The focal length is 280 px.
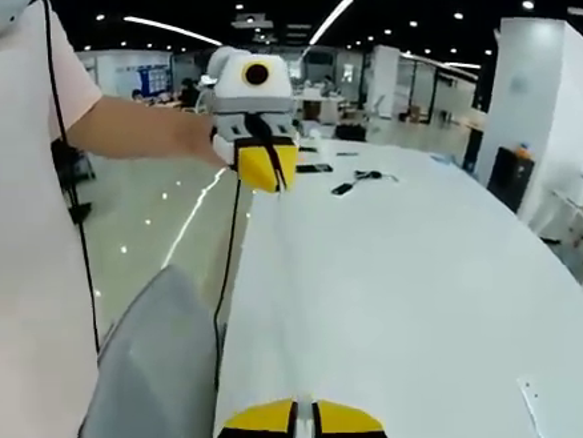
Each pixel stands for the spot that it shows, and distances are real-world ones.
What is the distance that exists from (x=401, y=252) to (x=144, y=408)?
68.4cm

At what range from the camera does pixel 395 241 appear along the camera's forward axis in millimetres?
757

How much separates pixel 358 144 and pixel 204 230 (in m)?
1.594

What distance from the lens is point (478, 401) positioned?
332 millimetres

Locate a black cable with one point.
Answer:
(228, 265)

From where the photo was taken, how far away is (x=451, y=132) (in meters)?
5.378

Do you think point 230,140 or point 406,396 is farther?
point 406,396

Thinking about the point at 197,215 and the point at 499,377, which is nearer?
the point at 499,377

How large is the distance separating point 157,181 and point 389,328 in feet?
12.491

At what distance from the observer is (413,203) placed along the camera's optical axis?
995 mm

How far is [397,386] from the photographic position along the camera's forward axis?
0.380 metres

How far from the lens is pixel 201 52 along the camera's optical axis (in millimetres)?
5618

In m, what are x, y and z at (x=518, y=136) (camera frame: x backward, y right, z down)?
(-2.034, 2.207, -0.949)

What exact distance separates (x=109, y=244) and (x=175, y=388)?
2.574 meters

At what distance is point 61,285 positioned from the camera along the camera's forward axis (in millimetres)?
208

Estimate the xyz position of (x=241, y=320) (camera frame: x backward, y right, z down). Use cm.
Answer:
(-50.5, -9.7, 19.1)

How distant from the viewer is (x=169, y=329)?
0.388m

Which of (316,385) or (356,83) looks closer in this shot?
(316,385)
